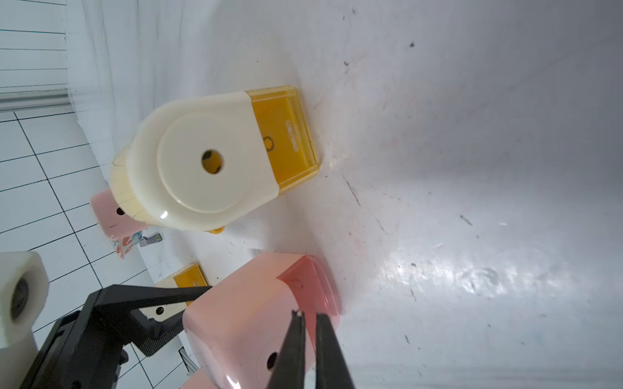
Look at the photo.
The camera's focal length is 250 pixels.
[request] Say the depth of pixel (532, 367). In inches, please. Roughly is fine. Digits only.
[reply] 4
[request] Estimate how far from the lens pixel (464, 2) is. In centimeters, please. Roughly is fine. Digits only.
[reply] 8
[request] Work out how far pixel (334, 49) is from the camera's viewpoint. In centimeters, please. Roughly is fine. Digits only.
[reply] 11
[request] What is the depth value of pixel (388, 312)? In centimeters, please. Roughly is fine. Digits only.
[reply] 15
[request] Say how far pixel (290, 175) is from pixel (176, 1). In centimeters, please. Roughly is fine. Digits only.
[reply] 16
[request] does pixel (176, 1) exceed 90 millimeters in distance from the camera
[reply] yep
